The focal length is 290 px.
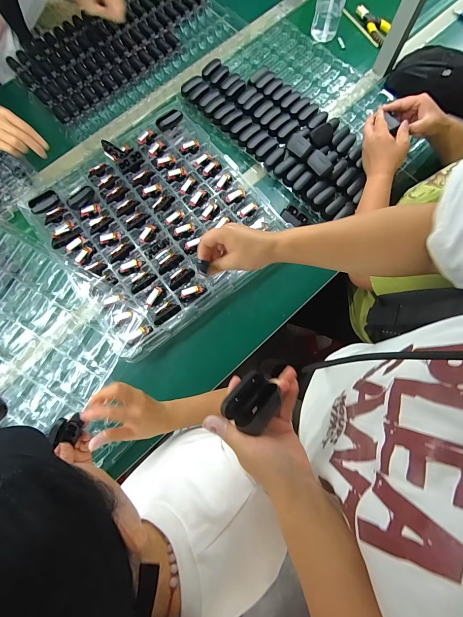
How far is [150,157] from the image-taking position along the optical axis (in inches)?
27.37

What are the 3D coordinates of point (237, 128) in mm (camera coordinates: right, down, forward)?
(16, -452, 730)

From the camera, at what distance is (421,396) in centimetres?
22.6

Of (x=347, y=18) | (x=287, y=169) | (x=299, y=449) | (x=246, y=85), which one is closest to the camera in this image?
(x=299, y=449)

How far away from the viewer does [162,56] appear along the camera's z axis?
788 millimetres

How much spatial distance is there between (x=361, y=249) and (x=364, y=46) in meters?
0.843

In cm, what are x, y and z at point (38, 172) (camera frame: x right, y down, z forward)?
(-46.1, -32.6, 69.6)

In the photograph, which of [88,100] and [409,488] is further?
[88,100]

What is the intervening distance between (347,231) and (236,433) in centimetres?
28.4

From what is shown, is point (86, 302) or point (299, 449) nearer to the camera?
point (299, 449)

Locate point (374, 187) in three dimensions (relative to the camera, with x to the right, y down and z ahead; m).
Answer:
(0.302, -0.255, 0.615)

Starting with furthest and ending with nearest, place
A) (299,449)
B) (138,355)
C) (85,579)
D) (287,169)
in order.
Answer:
(287,169) > (138,355) > (299,449) > (85,579)

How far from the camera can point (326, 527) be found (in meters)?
0.272

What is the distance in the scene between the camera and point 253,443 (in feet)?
0.963

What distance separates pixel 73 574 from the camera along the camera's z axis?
203 mm

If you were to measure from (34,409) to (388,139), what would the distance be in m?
0.895

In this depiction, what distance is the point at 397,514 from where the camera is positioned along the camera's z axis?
0.207 metres

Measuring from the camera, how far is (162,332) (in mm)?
604

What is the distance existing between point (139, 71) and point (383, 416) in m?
0.977

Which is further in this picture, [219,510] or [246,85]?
[246,85]

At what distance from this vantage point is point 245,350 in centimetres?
65.7

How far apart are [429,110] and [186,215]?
0.563m

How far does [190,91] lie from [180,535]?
3.056 ft
